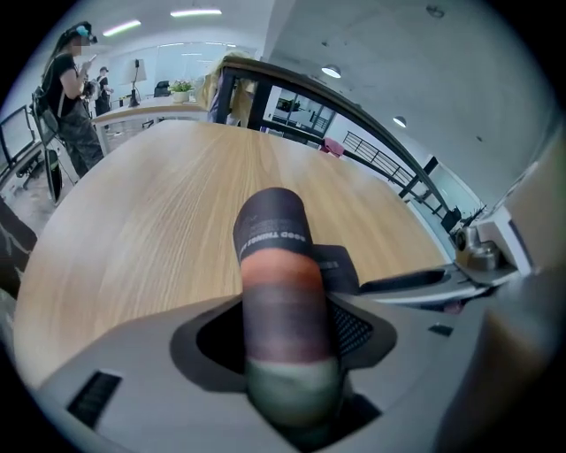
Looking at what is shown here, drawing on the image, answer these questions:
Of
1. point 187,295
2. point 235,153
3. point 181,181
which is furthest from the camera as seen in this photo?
point 235,153

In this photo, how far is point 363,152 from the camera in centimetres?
498.8

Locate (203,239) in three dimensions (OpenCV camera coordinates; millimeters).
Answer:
(-78, 13, 119)

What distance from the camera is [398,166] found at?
395.3 cm

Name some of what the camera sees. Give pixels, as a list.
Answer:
- person (71, 80)
- desk (150, 220)

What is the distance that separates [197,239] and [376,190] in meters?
0.595

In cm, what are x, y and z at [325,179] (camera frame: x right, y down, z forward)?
(10.9, -12.0, 32.3)

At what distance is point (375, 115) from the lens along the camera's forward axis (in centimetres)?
374.6

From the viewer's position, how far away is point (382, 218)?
30.7 cm

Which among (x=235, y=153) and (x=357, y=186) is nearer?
(x=235, y=153)

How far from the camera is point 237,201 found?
16.8 cm

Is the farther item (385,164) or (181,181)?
(385,164)

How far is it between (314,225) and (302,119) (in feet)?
22.841

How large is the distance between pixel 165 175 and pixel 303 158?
13.50 inches

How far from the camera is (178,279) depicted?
8.8cm

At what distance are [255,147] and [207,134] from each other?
13.6 cm

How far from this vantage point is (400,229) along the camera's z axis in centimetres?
31.6

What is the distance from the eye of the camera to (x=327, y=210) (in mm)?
229
